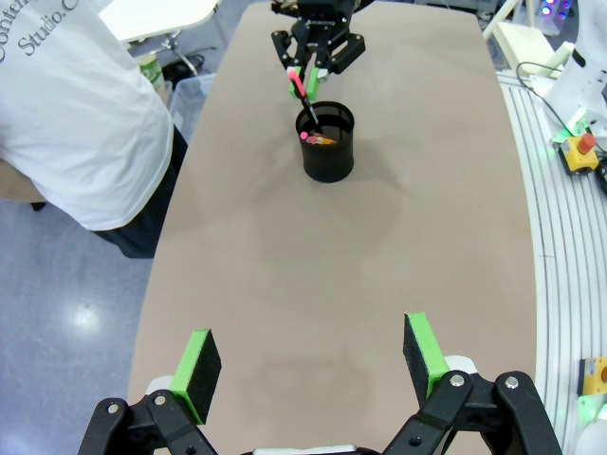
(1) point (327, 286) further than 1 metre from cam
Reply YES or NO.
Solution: NO.
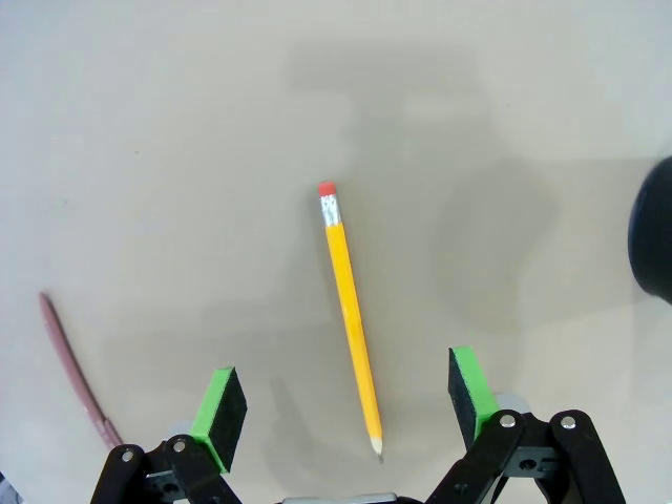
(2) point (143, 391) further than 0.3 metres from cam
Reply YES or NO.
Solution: NO.
